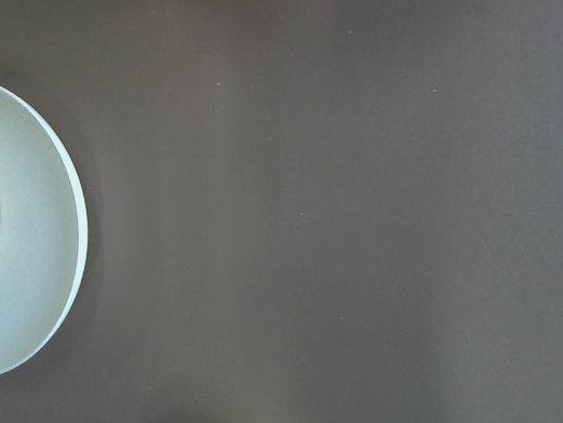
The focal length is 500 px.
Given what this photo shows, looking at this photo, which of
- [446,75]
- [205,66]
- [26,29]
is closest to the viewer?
[446,75]

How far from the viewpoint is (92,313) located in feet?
1.120

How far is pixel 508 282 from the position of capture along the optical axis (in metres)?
0.276

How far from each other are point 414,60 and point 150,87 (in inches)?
6.41

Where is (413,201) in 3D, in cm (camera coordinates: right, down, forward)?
(7.4, -0.6, 28.4)

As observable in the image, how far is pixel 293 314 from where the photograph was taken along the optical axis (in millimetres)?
306

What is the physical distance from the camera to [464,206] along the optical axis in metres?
0.278

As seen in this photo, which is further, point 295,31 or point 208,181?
point 208,181

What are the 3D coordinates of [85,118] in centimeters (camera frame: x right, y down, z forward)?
(-13.1, -6.2, 33.0)

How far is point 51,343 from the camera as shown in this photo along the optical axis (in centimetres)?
35.2

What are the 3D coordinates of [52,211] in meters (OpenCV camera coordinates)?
(-0.157, 0.000, 0.341)

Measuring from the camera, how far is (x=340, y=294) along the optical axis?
0.298 meters

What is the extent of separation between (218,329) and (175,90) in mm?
154

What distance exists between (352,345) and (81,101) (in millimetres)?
235

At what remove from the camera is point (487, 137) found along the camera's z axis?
272 millimetres

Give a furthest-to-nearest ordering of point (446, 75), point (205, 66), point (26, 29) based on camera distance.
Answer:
point (26, 29) → point (205, 66) → point (446, 75)

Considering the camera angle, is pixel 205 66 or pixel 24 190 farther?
pixel 24 190

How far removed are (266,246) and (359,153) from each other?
7.9 cm

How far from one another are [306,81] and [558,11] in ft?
0.447

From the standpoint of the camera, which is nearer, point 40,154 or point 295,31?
point 295,31

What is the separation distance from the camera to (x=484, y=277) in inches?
10.96

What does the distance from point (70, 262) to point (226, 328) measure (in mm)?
116

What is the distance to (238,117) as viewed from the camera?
30.4 cm
